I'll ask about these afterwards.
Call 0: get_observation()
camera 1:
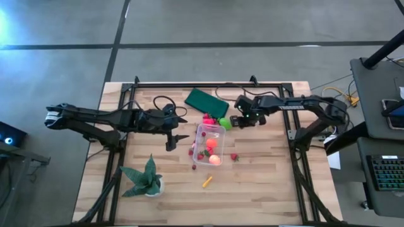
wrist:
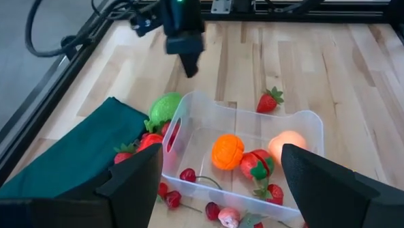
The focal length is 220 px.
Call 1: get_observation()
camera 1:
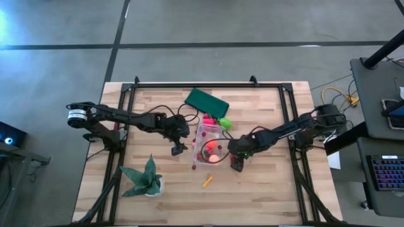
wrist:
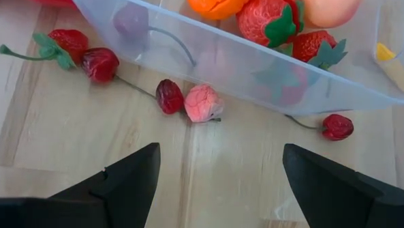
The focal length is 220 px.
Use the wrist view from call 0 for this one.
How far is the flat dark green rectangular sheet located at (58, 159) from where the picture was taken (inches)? 14.3
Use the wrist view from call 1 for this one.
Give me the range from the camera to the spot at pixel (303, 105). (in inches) 5.8
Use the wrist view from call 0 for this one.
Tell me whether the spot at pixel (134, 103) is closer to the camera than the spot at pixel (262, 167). No.
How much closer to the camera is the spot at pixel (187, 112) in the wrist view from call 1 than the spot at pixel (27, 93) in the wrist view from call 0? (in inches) 60.1
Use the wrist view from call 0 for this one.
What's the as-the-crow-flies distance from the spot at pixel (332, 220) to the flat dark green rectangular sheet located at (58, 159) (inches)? 16.0
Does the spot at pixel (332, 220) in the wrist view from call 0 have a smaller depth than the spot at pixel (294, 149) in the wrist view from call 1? Yes.
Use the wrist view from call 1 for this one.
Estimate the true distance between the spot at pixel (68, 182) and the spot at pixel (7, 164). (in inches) 1.5
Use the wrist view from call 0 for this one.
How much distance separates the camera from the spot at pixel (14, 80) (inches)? 70.3
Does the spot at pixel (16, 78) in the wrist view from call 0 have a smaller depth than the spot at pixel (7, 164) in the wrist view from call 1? No.
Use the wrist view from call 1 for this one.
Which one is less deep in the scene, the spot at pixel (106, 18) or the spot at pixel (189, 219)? spot at pixel (106, 18)
